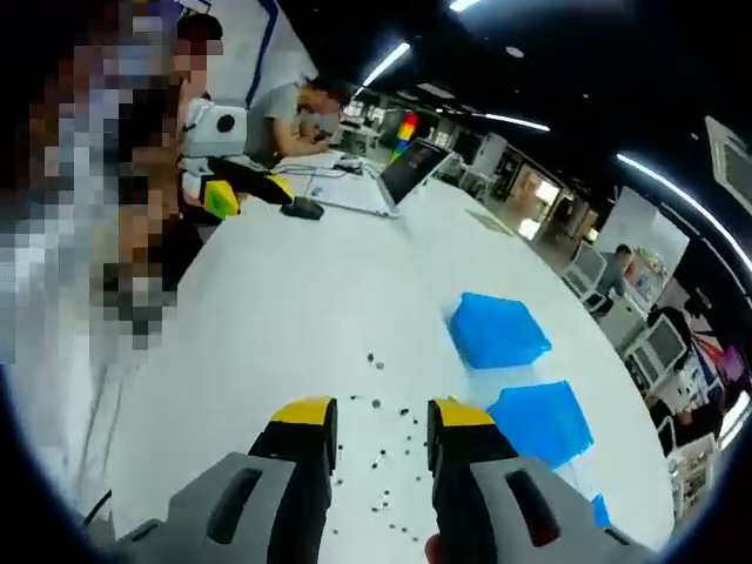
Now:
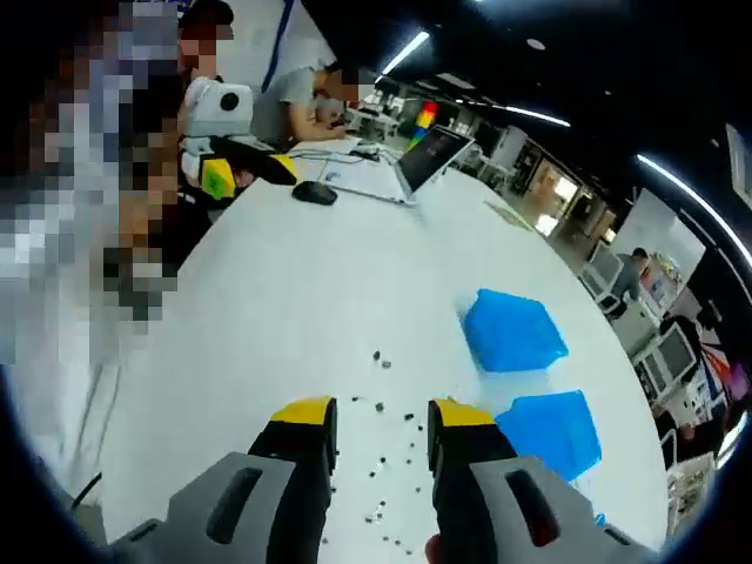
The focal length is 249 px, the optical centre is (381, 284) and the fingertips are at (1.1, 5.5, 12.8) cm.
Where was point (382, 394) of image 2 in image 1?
[378, 392]
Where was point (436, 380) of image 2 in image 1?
[428, 378]
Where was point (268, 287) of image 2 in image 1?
[265, 298]
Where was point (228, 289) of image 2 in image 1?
[227, 302]
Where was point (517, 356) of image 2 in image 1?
[503, 354]
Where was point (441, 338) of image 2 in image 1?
[429, 341]
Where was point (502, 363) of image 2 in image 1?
[489, 361]
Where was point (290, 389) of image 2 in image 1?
[291, 391]
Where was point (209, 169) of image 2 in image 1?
[212, 191]
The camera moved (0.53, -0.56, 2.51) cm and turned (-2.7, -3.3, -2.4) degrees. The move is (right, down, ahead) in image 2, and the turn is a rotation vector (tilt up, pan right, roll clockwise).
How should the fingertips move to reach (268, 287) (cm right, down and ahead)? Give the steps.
In image 1: (265, 298)
Lens distortion: too large to triangulate
Depth by eye ~ 30.0 cm
Right of the camera ~ -14.7 cm
Down from the camera ~ 0.4 cm
Offset = (right, down, depth) - fingertips = (-14.7, 0.4, 30.0) - (1.1, 5.5, 12.8) = (-15.8, -5.1, 17.2) cm
Between the fingers? no
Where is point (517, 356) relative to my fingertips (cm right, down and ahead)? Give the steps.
In image 1: (503, 354)
Lens distortion: too large to triangulate
Depth by eye ~ 30.2 cm
Right of the camera ~ 19.1 cm
Down from the camera ~ 10.2 cm
Offset = (right, down, depth) - fingertips = (19.1, 10.2, 30.2) - (1.1, 5.5, 12.8) = (18.0, 4.7, 17.4) cm
Between the fingers? no
